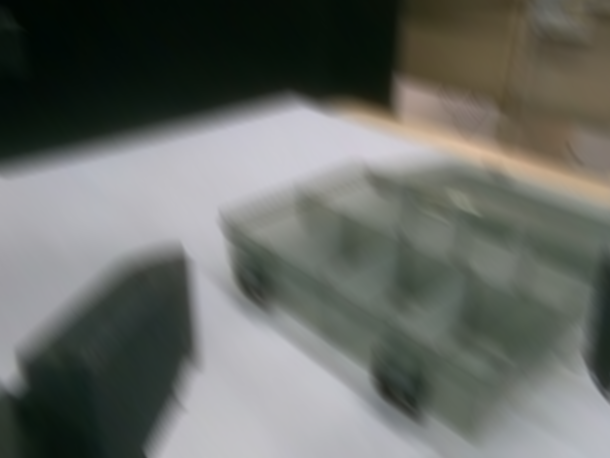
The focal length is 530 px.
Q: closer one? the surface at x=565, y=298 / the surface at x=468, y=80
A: The surface at x=565, y=298.
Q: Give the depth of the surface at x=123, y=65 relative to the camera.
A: 84.0 centimetres.
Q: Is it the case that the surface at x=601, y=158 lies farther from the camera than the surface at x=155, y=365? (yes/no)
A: Yes.
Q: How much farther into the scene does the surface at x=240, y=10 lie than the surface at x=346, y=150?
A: 44.0 centimetres.
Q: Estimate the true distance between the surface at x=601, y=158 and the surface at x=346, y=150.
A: 195.7 centimetres.
